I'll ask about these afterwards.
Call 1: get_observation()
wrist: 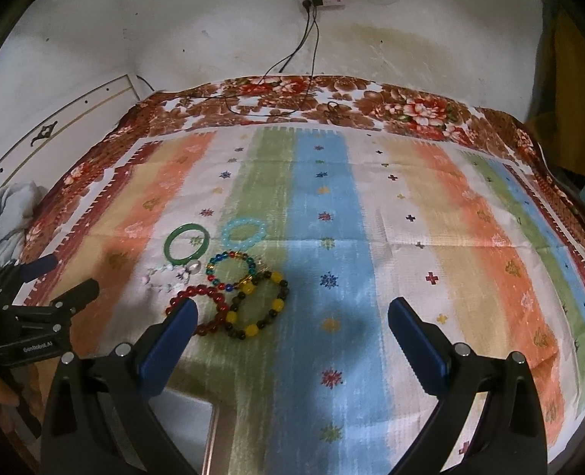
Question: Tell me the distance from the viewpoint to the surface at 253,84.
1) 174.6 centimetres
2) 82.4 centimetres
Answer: 2) 82.4 centimetres

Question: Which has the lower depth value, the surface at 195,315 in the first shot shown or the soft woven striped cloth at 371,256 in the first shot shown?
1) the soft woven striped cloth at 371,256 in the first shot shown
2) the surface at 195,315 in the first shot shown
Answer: 2) the surface at 195,315 in the first shot shown

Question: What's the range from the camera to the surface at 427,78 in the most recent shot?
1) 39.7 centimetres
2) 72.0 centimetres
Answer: 2) 72.0 centimetres

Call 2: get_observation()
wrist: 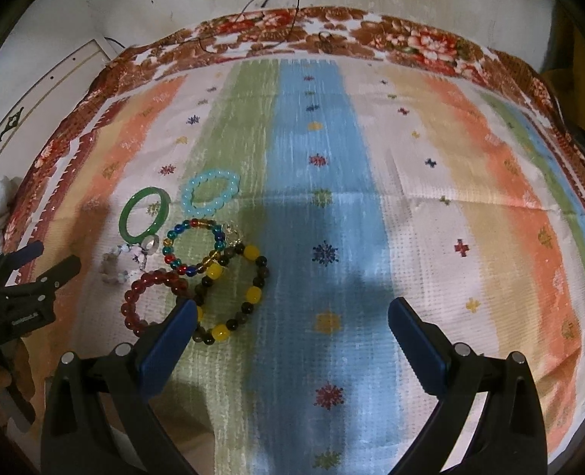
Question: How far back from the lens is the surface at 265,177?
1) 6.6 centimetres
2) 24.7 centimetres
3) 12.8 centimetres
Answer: 2) 24.7 centimetres

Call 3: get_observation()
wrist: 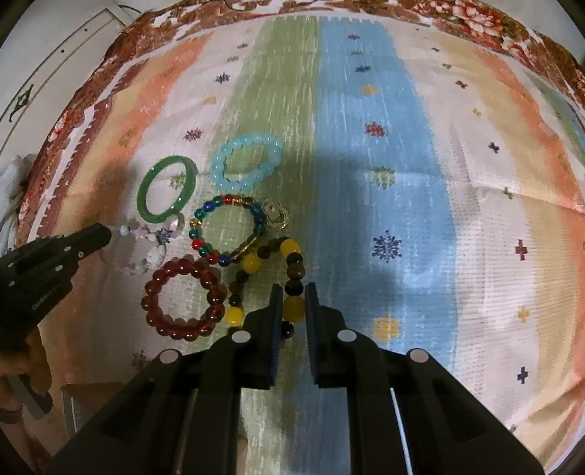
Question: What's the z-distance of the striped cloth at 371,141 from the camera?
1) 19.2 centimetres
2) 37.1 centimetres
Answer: 1) 19.2 centimetres

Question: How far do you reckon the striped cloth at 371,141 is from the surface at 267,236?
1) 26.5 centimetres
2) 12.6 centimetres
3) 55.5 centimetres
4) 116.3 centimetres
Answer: 2) 12.6 centimetres

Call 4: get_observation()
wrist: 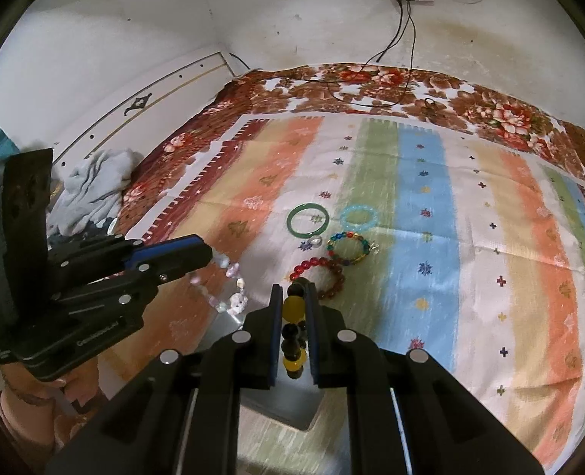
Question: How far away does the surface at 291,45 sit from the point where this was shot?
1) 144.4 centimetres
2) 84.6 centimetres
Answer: 2) 84.6 centimetres

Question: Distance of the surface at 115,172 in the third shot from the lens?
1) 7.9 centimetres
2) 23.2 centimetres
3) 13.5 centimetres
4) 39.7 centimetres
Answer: 2) 23.2 centimetres

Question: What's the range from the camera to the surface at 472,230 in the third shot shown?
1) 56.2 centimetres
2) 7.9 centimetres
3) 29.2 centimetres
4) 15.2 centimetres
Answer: 4) 15.2 centimetres

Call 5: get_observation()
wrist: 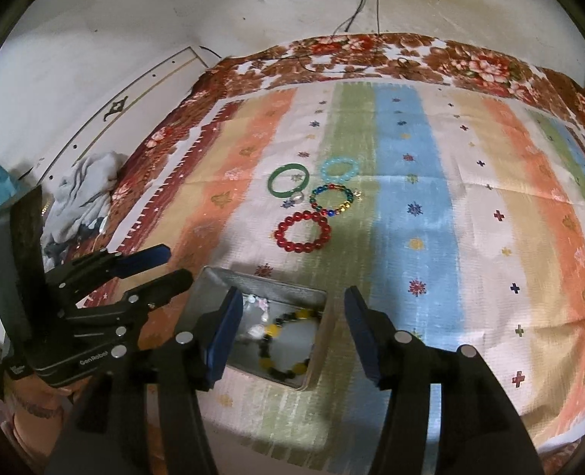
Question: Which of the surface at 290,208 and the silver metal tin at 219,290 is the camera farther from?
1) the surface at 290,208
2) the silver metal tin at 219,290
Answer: 1) the surface at 290,208

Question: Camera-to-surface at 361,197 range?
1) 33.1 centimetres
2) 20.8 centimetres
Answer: 1) 33.1 centimetres

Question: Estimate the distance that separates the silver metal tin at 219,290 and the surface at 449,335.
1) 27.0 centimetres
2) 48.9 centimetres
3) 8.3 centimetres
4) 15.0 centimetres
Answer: 1) 27.0 centimetres

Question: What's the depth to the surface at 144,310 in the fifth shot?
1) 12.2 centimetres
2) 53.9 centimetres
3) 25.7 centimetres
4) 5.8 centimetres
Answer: 1) 12.2 centimetres

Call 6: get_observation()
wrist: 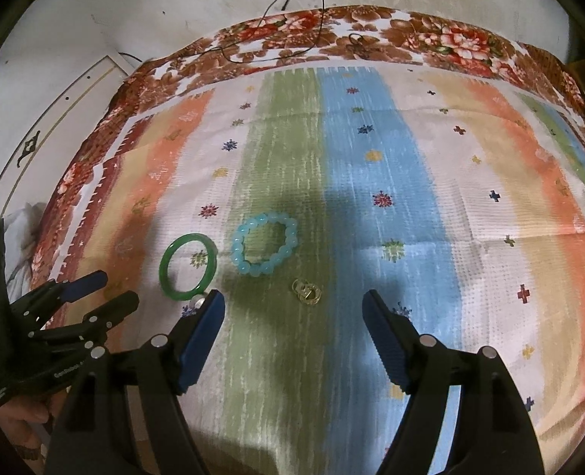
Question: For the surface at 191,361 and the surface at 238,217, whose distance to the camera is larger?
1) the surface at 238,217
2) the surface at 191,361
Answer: 1) the surface at 238,217

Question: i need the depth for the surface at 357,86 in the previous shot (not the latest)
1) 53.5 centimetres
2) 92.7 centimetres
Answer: 1) 53.5 centimetres

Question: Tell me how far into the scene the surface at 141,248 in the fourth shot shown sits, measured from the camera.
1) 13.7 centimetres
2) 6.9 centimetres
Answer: 1) 13.7 centimetres

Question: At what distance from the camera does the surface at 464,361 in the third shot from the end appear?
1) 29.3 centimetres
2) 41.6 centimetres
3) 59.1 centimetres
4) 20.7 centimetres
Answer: 4) 20.7 centimetres

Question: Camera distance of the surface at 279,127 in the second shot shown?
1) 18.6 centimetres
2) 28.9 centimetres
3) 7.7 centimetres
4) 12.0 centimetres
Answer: 2) 28.9 centimetres

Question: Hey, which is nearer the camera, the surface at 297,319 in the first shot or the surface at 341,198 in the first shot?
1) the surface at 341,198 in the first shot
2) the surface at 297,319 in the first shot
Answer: 2) the surface at 297,319 in the first shot

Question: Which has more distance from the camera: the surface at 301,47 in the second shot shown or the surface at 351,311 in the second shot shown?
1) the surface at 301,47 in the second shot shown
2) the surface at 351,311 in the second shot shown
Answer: 1) the surface at 301,47 in the second shot shown

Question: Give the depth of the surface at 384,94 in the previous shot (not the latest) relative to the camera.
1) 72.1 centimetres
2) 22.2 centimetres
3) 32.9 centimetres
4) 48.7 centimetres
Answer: 4) 48.7 centimetres

